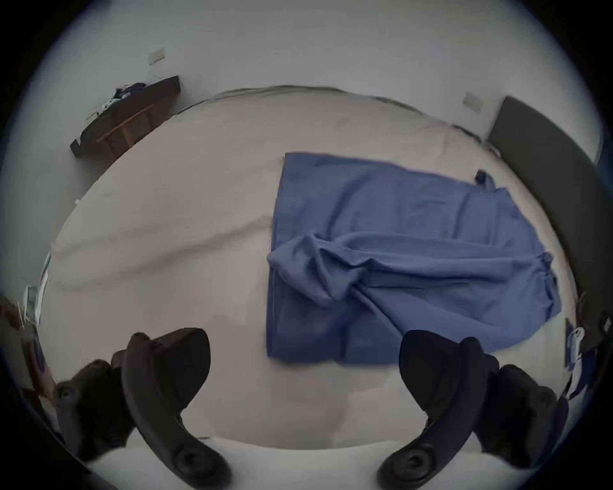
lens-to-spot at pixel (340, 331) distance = 5 inches
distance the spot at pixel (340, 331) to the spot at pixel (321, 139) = 14 inches
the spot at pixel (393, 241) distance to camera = 7 inches
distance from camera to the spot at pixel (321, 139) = 13 inches
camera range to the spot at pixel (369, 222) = 8 inches
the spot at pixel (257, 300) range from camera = 6 inches
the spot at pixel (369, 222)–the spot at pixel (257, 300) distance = 6 inches
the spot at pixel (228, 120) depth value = 16 inches
